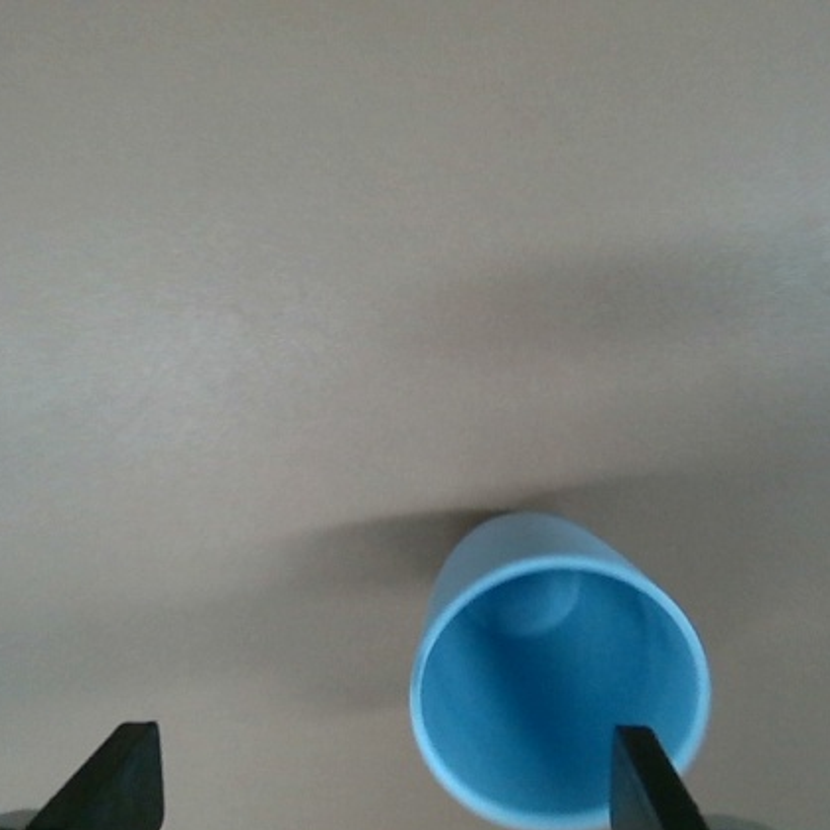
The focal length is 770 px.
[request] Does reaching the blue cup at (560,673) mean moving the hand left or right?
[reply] Right.
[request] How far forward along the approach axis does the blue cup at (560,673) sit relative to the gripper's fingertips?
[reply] 0.106 metres.
